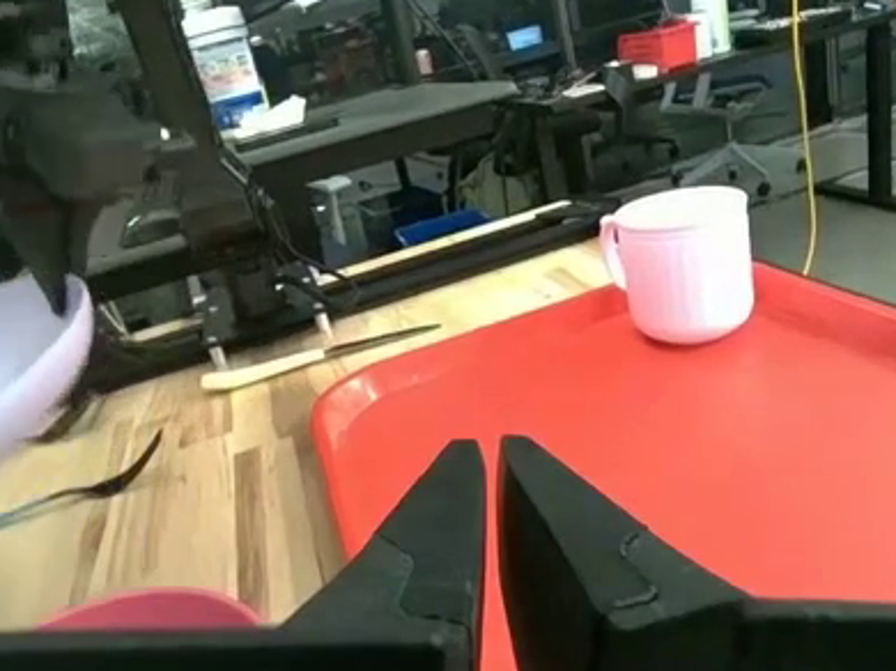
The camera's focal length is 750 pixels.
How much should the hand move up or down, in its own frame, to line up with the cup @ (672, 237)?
down 2.0 in
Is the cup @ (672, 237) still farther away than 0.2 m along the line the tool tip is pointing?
yes
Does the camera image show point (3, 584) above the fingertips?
no
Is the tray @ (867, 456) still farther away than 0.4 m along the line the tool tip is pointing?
no
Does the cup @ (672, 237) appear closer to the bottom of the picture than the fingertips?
no
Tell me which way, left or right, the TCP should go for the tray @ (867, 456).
right
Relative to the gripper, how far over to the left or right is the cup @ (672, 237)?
right 6.0 in
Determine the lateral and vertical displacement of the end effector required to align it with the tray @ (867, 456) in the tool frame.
right 8.4 in, down 5.0 in
